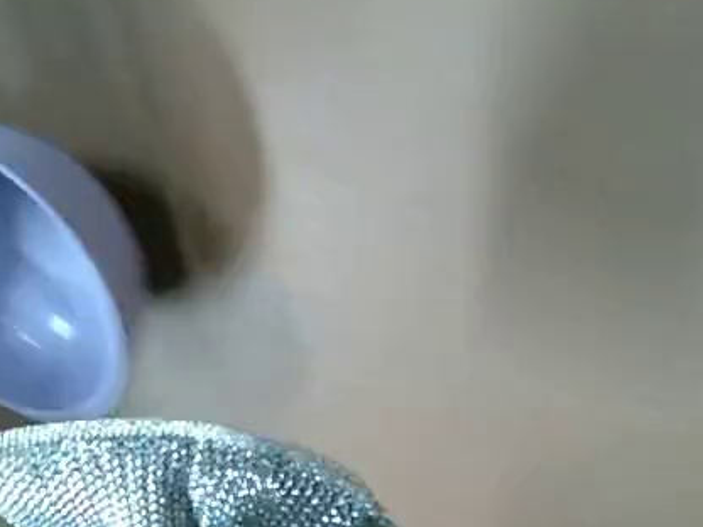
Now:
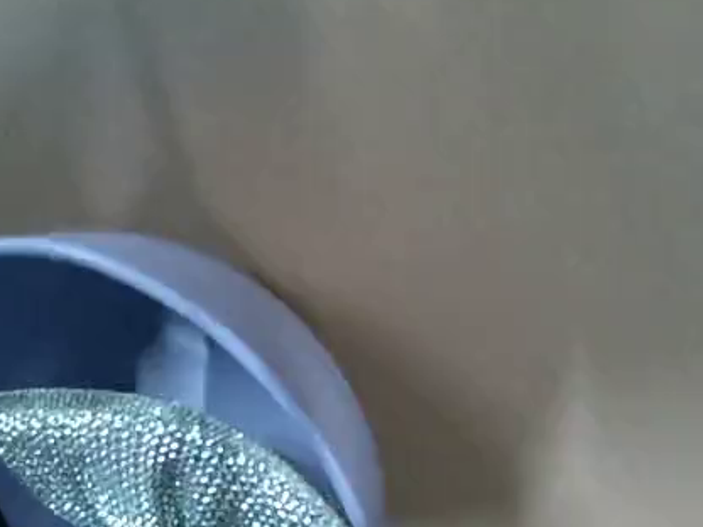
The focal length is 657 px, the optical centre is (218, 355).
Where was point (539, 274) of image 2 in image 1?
[221, 141]
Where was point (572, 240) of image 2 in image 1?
[232, 123]
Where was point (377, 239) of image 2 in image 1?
[143, 120]
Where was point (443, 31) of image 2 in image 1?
[157, 4]
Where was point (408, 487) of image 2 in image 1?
[180, 267]
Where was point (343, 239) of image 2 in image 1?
[126, 119]
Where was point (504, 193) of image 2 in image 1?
[198, 96]
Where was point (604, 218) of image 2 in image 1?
[243, 111]
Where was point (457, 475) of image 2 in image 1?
[202, 258]
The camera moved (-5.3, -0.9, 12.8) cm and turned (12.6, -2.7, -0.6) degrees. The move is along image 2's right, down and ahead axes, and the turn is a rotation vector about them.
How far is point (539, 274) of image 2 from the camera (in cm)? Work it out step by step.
In image 1: (221, 141)
Lens distortion: small
Without the rotation = (221, 141) rotated by (-12.6, 2.7, 0.6) degrees = (253, 292)
Shift in x = 253 − 539 = -286 px
Pixels from centre = 253 − 218 = 35 px
Depth = (focal length × move right − pixels from centre × move ahead) ÷ shift = (657 × (-5.3) − 35 × 12.8) ÷ (-286) = (-3482.1 − 448) ÷ (-286) = -3930.1 ÷ (-286) = 13.7 cm
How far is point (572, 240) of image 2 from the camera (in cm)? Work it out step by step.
In image 1: (232, 123)
Lens distortion: small
Without the rotation = (232, 123) rotated by (-12.6, 2.7, 0.6) degrees = (263, 276)
Shift in x = 263 − 572 = -309 px
Pixels from centre = 263 − 218 = 45 px
Depth = (focal length × move right − pixels from centre × move ahead) ÷ shift = (657 × (-5.3) − 45 × 12.8) ÷ (-309) = (-3482.1 − 576) ÷ (-309) = -4058.1 ÷ (-309) = 13.1 cm
